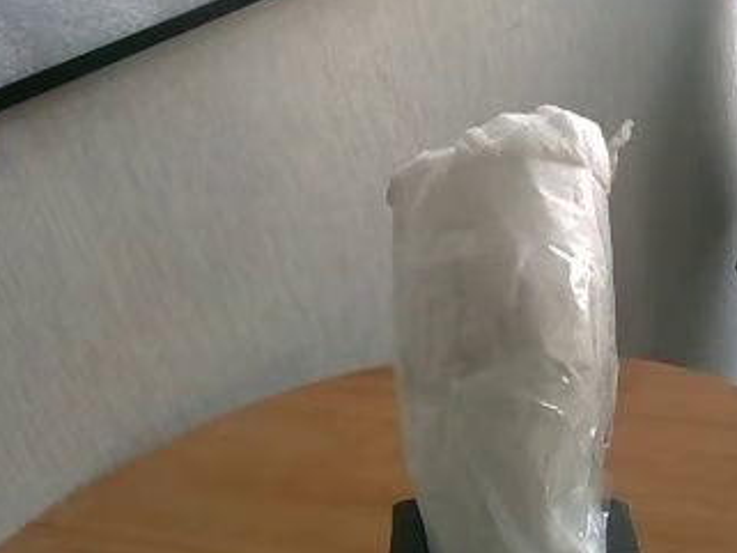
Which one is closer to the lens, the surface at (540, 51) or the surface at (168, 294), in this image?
Looks like the surface at (168, 294).

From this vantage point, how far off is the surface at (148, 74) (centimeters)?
I'd say 59.9 centimeters.

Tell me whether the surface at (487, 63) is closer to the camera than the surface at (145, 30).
No

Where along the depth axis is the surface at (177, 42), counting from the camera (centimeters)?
The camera is 61.1 centimeters from the surface at (177, 42).

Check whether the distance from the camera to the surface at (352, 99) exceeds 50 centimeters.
Yes

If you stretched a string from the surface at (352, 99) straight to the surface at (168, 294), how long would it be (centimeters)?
21.8 centimeters or so.

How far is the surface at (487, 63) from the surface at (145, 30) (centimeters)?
Somewhere around 37.4 centimeters.

